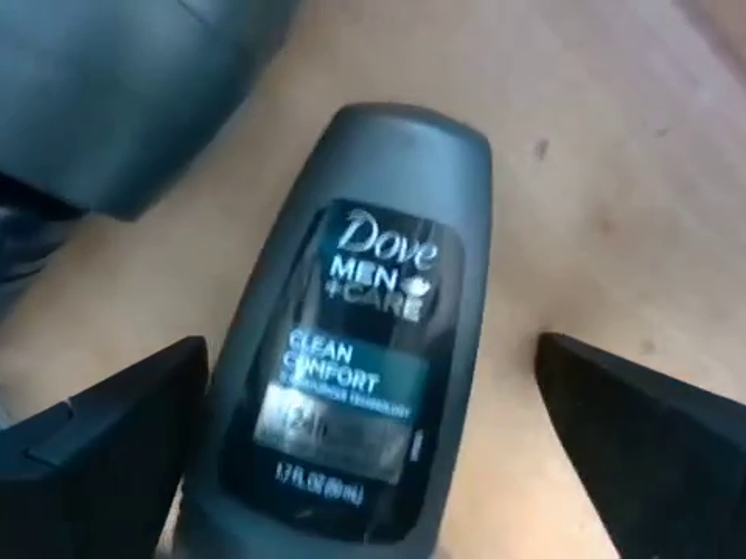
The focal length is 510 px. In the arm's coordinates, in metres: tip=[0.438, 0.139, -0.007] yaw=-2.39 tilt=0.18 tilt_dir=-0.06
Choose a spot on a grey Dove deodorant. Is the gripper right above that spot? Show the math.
Grey Dove deodorant: pixel (345, 336)
Going straight down, the gripper lands at: (386, 366)
Gap right in the picture ~ -0.007 m
Gap up in the picture ~ 0.015 m
Picture right, in the arm's axes = (cos(yaw), sin(yaw)) = (cos(-2.39), sin(-2.39)) = (-0.731, -0.683)
Picture up, in the arm's axes = (-sin(yaw), cos(yaw)) = (0.683, -0.731)
Move = gap right * picture right + gap up * picture up = -0.007 * (-0.731, -0.683) + 0.015 * (0.683, -0.731) = (0.015, -0.006) m
Goal = tip + move = (0.438, 0.139) + (0.015, -0.006) = (0.453, 0.133) m
Length of the move = sqrt(0.015**2 + (-0.006)**2) = 0.016 m
Lined up (within 0.02 m)? 0.016 < 0.02, so yes
